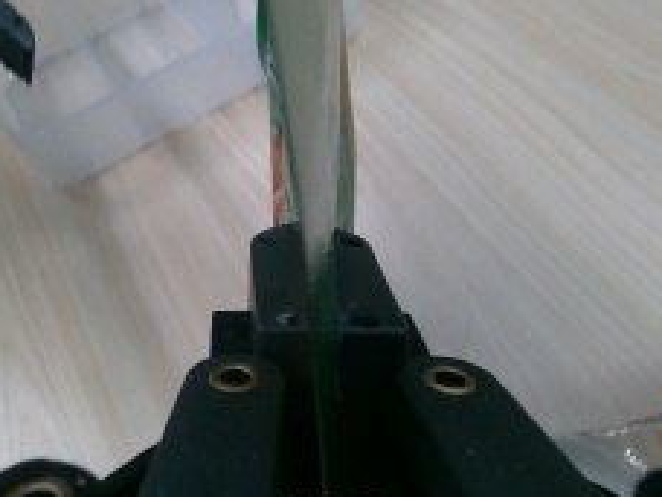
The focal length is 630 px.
Prompt: Give the range difference of point 405,175 relative to point 216,451. Answer in m. No need to be exact. Tell me briefly.
Response: Looks like 0.27 m.

Prompt: Tell me the distance from the camera to point 21,364. Answer in m. No need to be exact. Tell me briefly.
Response: Close to 0.28 m.

Prompt: What distance is point 518,94 from the camera at? Answer in m. No need to be exact. Tell me briefly.
Response: I'd estimate 0.36 m.

Prompt: Which one is farther, camera-wise: point 201,184 or point 24,132? Tell me briefly.
Response: It's point 201,184.

Prompt: distance from camera to point 103,120? Answer in m. No need to be exact. Tell me briefly.
Response: I'd say 0.31 m.

Prompt: Straight-line distance, point 103,120 to point 24,132? Answer in m. No need to be exact. Tell me briefly.
Response: approx 0.04 m

